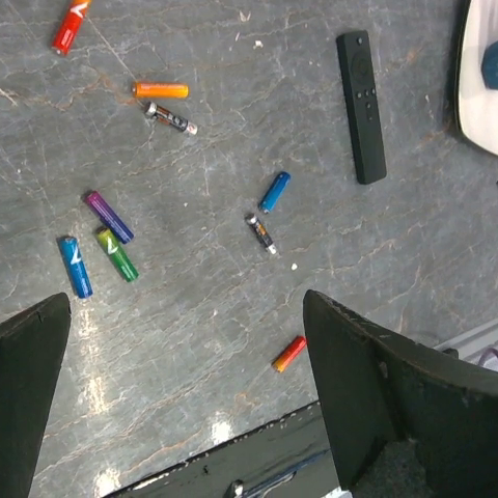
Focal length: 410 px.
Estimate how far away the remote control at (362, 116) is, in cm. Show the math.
Actual span: about 14.8 cm
Opposite edges: (351, 33), (372, 182)
Span in the image = sqrt((372 - 351)^2 + (182 - 33)^2) = 150 px
Distance = focal length * actual span / span in the image = 410 * 14.8 / 150 = 40.5 cm
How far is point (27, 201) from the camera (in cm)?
26.2
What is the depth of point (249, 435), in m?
0.385
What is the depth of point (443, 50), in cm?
49.7
